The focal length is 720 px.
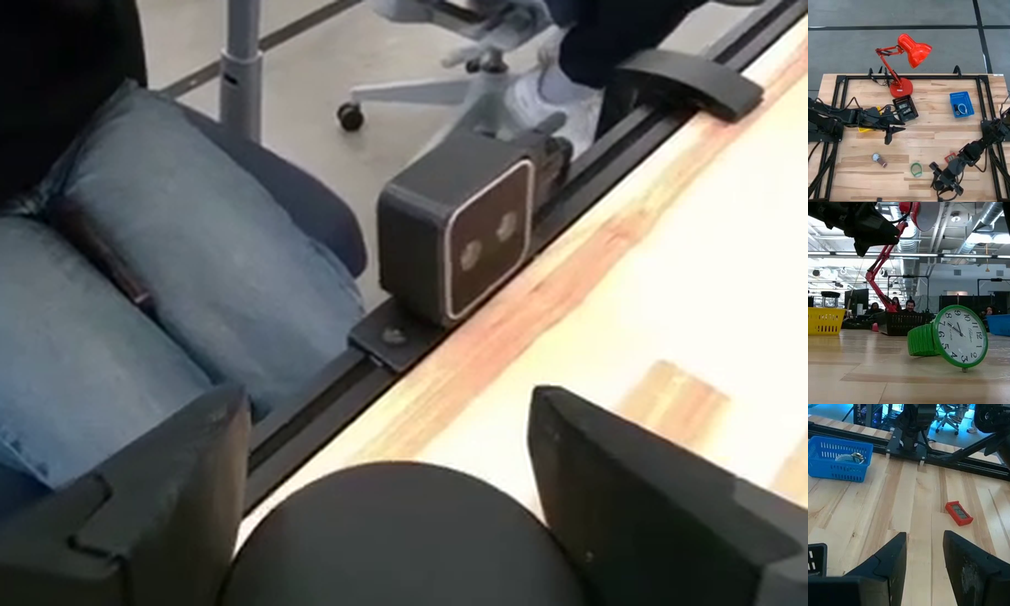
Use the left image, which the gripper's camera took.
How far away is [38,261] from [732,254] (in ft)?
1.696

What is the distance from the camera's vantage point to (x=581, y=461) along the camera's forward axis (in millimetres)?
91

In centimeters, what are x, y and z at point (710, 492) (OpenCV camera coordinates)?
(3.0, 1.9, 7.5)

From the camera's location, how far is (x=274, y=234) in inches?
24.87

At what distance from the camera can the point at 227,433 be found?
8.8 cm

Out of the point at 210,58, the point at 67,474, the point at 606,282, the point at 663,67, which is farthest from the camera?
the point at 210,58

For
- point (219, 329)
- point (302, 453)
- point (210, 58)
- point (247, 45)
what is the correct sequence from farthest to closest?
point (210, 58) > point (247, 45) > point (219, 329) > point (302, 453)

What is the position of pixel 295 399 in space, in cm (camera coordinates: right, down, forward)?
(-3.5, 3.1, 22.7)

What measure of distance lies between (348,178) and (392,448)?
1.459 m

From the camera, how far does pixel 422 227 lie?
210mm

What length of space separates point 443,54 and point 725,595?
2045mm

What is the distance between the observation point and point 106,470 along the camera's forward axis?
0.073m

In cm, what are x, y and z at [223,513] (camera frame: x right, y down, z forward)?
(-2.3, 2.6, 8.8)

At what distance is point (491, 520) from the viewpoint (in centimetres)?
8.7

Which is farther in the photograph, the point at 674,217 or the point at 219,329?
the point at 219,329

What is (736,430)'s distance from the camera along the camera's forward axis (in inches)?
8.66

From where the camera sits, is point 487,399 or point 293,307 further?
point 293,307

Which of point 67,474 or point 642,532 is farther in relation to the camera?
point 67,474

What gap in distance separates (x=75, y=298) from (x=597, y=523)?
545mm

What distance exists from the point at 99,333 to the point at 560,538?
50.5 cm

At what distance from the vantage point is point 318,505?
3.46 inches

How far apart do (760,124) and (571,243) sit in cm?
11.6

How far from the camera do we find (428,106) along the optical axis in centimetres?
180.4
